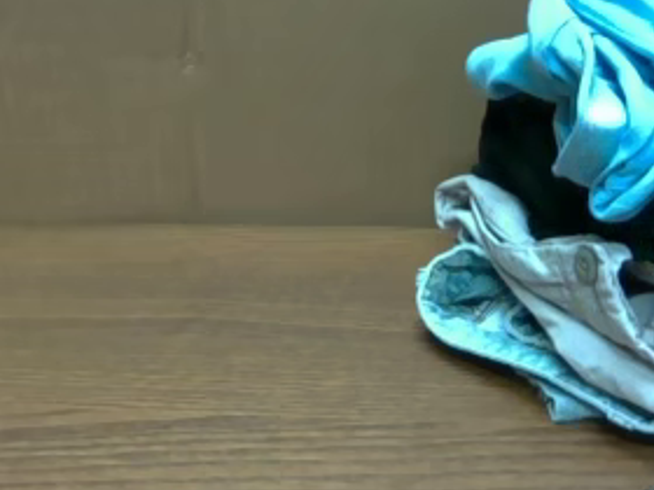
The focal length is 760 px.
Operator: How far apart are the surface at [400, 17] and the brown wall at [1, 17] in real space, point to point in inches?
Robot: 11.9 inches
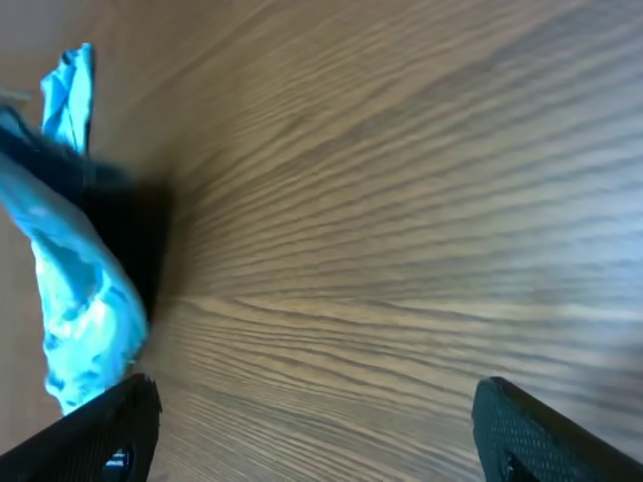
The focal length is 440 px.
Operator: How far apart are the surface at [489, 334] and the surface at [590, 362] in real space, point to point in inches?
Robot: 1.6 inches
